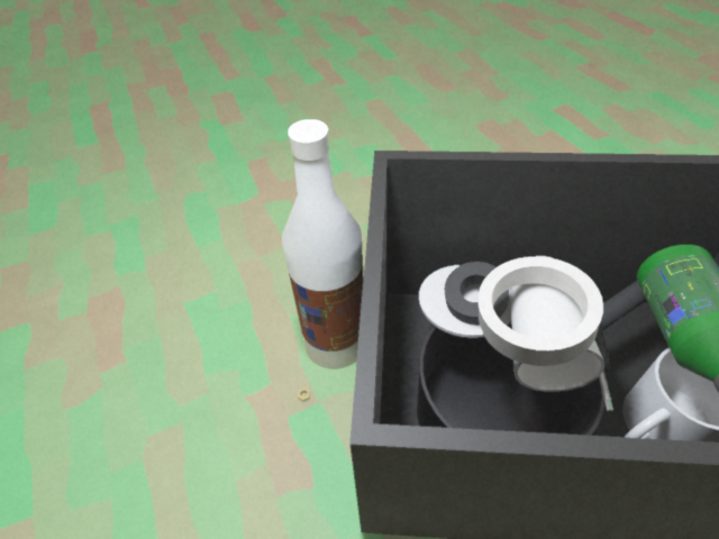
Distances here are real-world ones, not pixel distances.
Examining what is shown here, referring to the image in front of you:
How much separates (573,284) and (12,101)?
1.143m

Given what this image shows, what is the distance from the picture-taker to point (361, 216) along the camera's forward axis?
2.462ft

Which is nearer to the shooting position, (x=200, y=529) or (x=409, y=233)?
(x=200, y=529)

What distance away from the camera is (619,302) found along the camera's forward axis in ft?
1.624

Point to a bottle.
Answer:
(322,254)

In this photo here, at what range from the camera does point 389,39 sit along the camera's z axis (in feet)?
3.751

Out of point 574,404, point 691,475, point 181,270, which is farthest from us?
point 181,270

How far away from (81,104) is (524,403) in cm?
100.4

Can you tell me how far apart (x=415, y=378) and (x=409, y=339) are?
0.054 m

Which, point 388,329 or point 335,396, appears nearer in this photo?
point 335,396

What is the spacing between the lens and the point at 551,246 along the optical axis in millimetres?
558

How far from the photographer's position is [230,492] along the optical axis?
49.0 centimetres

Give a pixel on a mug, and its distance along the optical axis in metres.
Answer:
(664,411), 0.453 metres

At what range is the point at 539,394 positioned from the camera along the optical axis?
0.541 meters

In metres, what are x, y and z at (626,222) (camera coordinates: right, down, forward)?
(0.287, -0.050, 0.523)

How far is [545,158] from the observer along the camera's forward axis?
0.473 meters

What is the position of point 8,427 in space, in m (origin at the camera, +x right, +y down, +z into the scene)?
(-0.392, 0.176, 0.544)

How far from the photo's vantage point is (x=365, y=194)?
2.568ft

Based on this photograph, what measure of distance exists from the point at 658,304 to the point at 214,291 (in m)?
0.519
